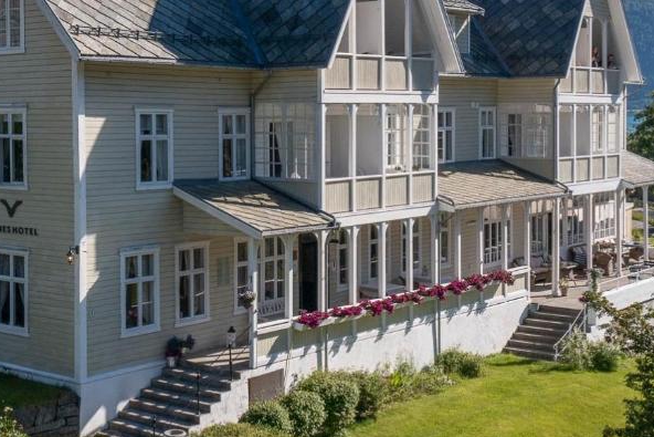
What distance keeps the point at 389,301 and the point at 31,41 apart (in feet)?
36.0

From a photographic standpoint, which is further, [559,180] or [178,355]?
[559,180]

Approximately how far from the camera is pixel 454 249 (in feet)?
108

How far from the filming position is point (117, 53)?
22065 millimetres

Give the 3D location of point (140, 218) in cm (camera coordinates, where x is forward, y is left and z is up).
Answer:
(2348, 425, 1)

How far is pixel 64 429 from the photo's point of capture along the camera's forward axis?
21981 mm

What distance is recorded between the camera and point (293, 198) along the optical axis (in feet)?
83.9

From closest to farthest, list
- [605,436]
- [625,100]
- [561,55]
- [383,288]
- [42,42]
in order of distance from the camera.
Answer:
[605,436], [42,42], [383,288], [561,55], [625,100]

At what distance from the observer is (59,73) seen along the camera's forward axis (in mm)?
22451

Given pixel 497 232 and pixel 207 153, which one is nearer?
pixel 207 153

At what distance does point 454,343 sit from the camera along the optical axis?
29.5m

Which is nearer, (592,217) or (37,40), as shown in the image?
(37,40)

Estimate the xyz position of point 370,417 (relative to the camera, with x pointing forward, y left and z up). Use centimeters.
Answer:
(2398, -103, -465)

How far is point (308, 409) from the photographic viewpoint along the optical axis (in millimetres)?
22269

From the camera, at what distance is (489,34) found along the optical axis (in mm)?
35672

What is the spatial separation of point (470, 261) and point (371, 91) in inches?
374

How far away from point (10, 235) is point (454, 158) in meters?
15.6

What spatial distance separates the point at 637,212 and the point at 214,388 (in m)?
53.2

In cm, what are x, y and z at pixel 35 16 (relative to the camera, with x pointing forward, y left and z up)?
(2266, 646, 450)

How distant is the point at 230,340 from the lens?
22702mm

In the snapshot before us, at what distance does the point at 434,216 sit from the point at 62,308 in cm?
1122

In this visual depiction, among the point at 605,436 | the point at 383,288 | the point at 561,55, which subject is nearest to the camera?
the point at 605,436

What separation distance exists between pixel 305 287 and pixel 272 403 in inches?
265
